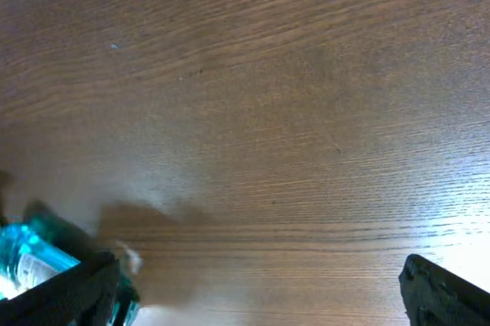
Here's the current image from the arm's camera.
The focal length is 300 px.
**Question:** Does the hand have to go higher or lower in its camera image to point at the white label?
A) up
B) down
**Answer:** B)

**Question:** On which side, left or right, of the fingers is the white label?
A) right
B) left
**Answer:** B)

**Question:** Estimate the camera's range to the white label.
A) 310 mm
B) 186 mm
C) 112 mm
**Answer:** A)

